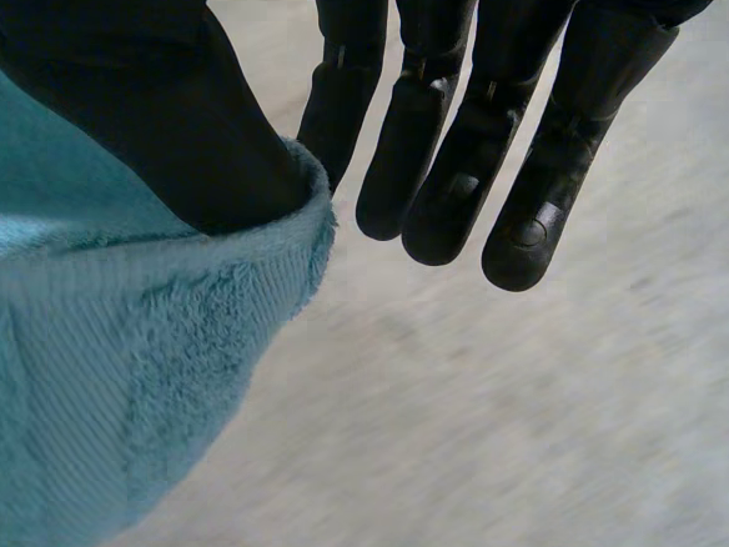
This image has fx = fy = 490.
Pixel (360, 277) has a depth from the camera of 580 millimetres.
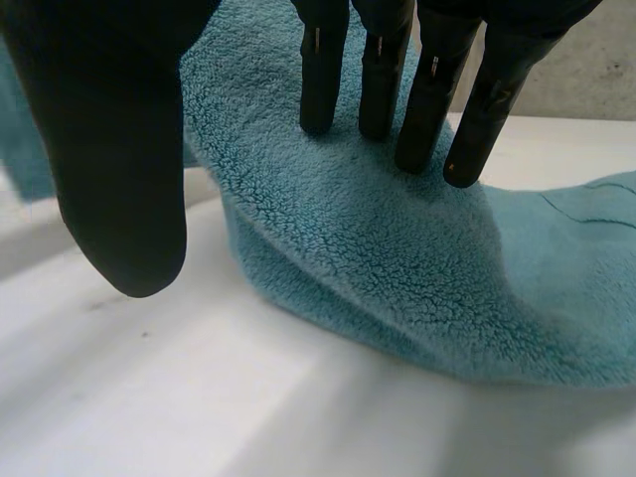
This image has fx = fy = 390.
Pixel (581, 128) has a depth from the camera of 563 millimetres.
